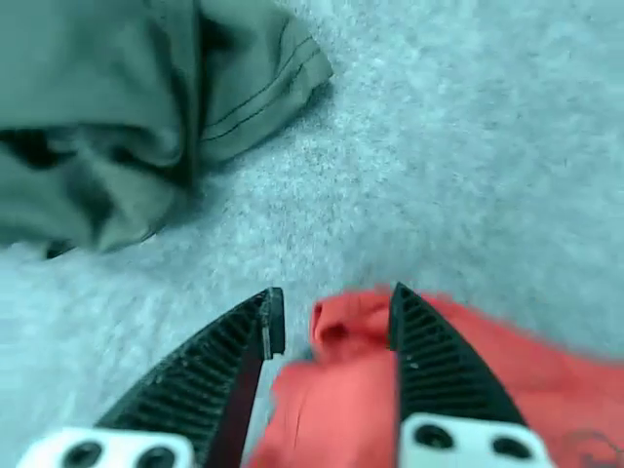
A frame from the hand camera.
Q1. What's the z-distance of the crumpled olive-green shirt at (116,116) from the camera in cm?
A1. 12.3cm

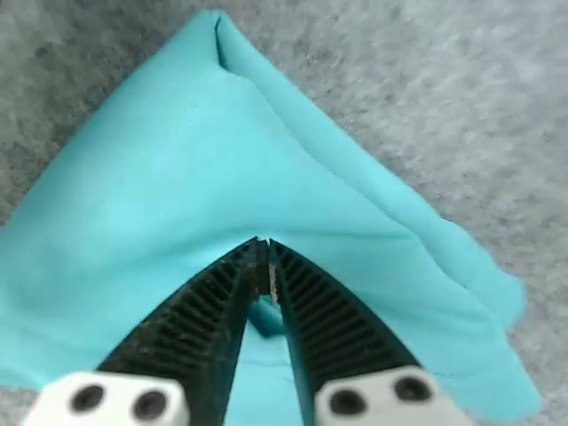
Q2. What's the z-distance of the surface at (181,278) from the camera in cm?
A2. 15.5cm

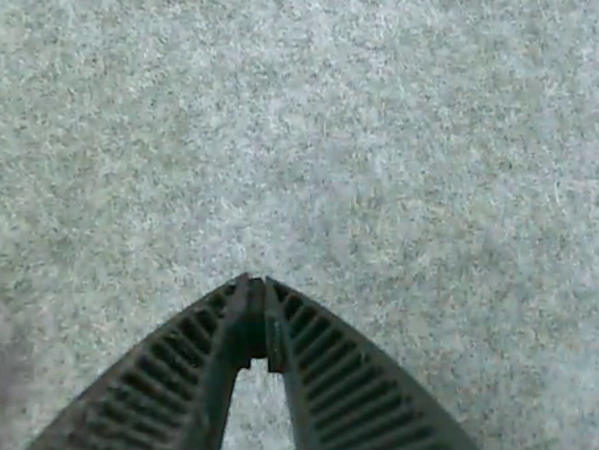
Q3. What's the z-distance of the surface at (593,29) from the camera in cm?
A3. 21.4cm

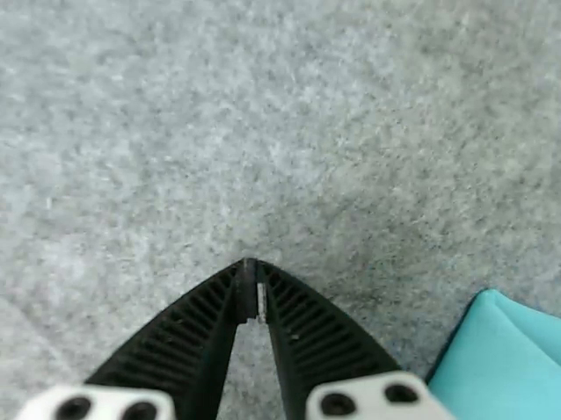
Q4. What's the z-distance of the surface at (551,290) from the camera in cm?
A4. 13.2cm

